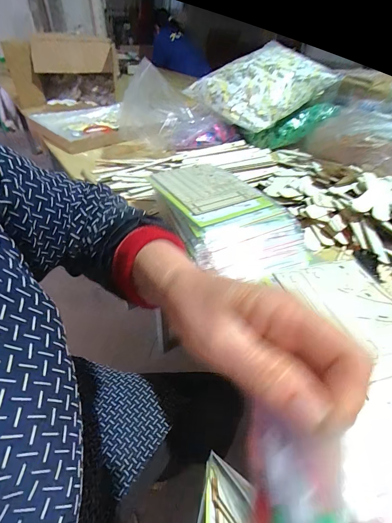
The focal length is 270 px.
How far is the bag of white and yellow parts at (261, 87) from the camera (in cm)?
78.5
